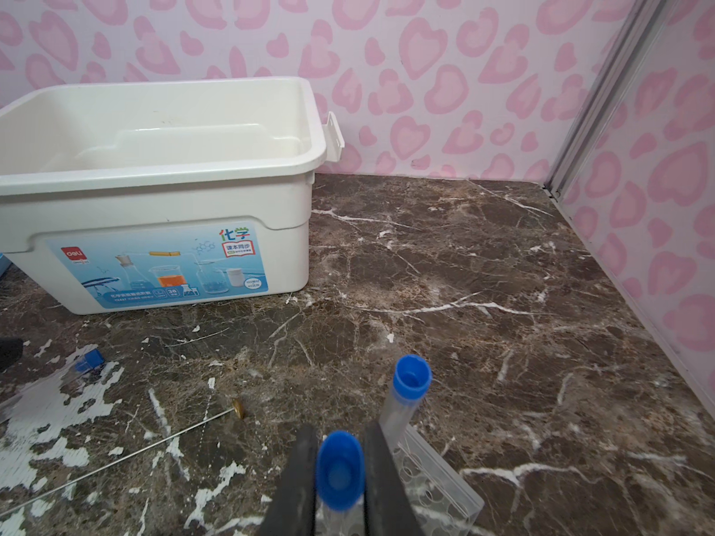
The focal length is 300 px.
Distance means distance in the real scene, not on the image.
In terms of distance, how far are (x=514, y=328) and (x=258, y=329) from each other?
289mm

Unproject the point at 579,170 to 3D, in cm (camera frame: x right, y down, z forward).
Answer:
(40.2, -16.6, 57.7)

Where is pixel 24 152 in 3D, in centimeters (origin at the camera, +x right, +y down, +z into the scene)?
(-35.5, -11.6, 29.4)

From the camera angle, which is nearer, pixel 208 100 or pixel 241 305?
pixel 241 305

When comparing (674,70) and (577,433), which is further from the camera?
(674,70)

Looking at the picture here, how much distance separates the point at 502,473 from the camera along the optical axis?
25.4cm

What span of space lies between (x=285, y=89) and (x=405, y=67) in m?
0.224

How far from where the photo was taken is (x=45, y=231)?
9.22 inches

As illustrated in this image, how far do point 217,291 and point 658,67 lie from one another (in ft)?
2.164

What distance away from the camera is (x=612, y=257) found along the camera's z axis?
511 mm

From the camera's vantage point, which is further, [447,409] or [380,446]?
[447,409]

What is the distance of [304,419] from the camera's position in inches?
10.60

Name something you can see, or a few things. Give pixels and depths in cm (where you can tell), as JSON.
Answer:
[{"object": "held tube", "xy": [339, 472], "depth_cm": 8.4}, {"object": "rack", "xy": [439, 482]}, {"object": "standing tube", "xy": [410, 390], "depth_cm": 12.4}]

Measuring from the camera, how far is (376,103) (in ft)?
1.756

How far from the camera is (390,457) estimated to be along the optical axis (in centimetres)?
7.7

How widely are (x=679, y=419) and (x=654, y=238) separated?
0.836ft

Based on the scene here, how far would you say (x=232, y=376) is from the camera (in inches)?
11.45

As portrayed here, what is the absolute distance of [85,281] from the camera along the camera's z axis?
11.07 inches
